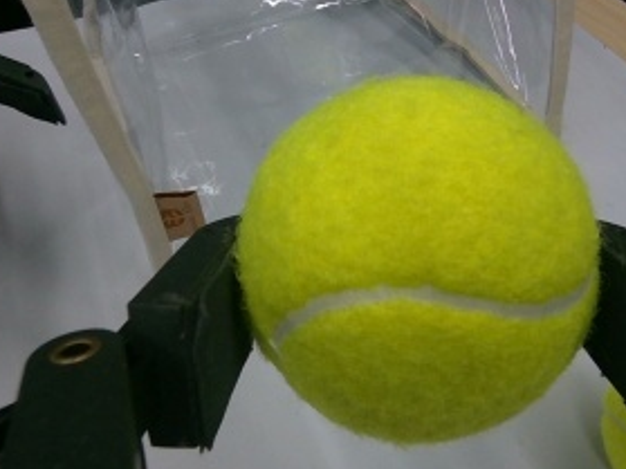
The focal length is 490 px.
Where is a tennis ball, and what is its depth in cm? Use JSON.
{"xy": [418, 247], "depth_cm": 6.1}
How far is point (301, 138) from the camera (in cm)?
7.2
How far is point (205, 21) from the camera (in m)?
0.38
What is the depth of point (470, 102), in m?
0.07
